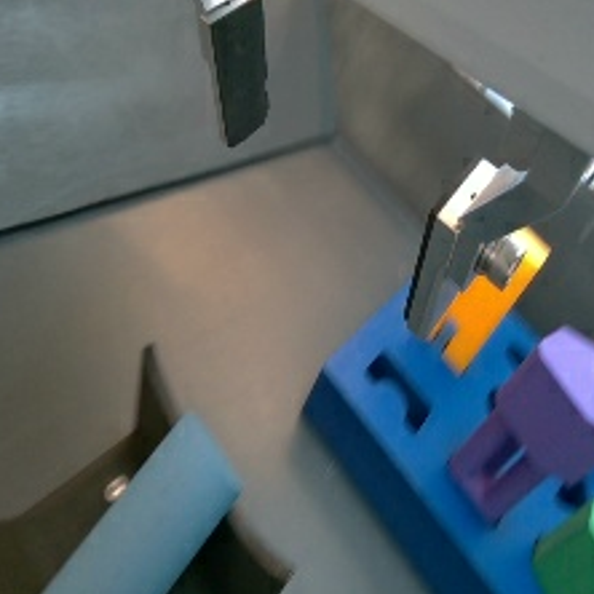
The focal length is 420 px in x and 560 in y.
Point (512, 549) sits 28.0 cm from the camera.
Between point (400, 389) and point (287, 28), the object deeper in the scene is point (287, 28).
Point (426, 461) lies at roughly 29.4 cm from the camera.
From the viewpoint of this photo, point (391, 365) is 33.8 cm away.
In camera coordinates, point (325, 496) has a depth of 31.0 cm.
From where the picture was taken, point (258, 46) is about 14.7 cm away.
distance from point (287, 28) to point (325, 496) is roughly 44.3 cm
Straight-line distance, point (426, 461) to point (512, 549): 7.0 cm.
